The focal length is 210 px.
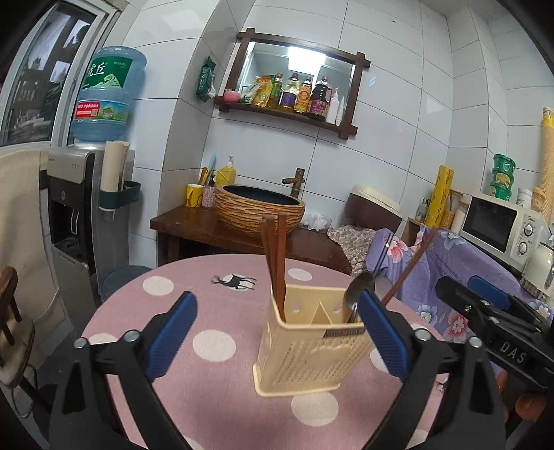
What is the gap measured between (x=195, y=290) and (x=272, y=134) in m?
0.905

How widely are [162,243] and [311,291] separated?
2.633 ft

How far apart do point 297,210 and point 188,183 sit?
0.586 meters

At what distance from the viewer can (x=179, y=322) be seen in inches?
3.47

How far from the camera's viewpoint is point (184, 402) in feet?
0.605

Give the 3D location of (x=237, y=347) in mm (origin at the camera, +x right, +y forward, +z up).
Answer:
(-66, 307, -187)

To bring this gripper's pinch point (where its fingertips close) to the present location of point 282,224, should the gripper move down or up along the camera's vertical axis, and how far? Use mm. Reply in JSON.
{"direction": "up", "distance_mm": 42}

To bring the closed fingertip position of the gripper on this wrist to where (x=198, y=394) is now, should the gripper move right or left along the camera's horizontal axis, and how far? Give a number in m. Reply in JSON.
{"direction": "left", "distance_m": 0.104}

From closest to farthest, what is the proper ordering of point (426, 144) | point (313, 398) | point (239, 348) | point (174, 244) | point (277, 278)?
point (277, 278)
point (313, 398)
point (239, 348)
point (174, 244)
point (426, 144)

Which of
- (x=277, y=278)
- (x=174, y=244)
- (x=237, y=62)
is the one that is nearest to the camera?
(x=277, y=278)

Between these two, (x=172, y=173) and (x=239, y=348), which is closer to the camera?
(x=239, y=348)

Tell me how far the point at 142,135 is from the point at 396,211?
47.76 inches

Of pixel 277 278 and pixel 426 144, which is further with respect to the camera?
pixel 426 144

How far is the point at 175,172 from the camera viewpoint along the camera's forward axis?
2.725ft

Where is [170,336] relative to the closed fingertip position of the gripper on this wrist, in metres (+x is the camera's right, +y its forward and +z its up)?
(-0.047, -0.053, -0.011)

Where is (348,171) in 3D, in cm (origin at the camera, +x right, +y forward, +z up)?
(39.0, 108.7, 33.4)

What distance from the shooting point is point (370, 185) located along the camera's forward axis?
1105 mm

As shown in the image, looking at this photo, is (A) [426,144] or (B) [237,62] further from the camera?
(A) [426,144]

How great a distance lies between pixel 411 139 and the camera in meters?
1.004

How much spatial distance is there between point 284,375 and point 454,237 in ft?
3.184

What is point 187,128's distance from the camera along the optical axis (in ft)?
2.629

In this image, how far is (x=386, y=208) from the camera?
900mm

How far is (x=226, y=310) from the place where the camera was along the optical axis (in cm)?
38.8

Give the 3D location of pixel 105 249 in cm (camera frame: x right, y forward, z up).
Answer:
(-68.5, 64.1, -6.8)

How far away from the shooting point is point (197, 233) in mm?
721

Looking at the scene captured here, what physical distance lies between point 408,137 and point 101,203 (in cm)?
152.4

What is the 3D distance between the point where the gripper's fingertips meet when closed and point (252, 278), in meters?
0.406
